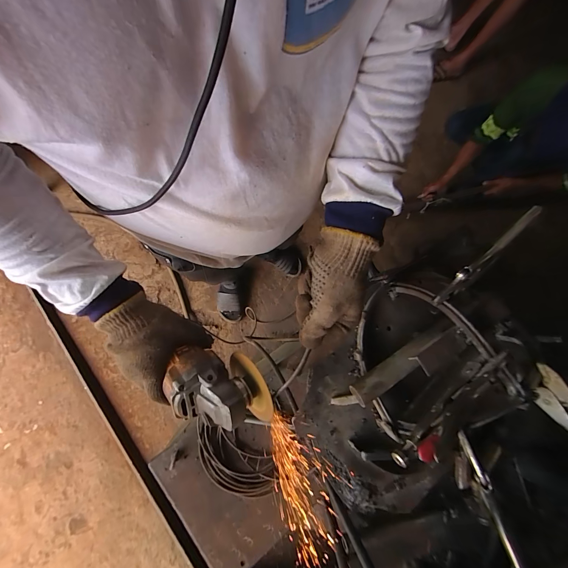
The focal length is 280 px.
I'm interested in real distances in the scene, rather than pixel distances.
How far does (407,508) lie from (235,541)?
0.430 meters

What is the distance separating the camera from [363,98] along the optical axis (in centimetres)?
26.8

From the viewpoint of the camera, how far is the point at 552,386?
0.332 metres

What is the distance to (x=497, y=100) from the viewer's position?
118.5cm

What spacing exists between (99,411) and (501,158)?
184.0 cm

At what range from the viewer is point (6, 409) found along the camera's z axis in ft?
3.446

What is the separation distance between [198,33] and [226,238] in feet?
0.613

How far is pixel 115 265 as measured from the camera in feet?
1.134

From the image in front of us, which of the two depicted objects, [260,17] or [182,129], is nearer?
[260,17]

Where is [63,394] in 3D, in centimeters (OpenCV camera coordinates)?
(-84.5, 42.3, 106.2)

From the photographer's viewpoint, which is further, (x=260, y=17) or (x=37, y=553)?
(x=37, y=553)

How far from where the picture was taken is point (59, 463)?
104.0 centimetres

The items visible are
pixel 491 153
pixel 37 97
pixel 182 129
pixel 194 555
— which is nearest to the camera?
pixel 37 97

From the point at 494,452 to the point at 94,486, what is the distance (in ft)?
4.184

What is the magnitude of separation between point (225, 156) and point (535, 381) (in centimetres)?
43.8

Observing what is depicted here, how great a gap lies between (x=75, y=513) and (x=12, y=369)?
584 millimetres

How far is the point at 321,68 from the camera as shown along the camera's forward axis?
23.9cm

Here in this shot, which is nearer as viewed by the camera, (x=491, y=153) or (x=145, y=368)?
(x=145, y=368)

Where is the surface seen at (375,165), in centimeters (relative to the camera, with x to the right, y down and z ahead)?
(9.0, -11.8, 27.4)

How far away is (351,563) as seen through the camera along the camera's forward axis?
0.437 metres

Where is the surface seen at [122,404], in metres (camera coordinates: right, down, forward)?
(-0.625, 0.466, 1.067)

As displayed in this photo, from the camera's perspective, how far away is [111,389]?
1072 millimetres

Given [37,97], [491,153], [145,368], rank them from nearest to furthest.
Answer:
[37,97]
[145,368]
[491,153]
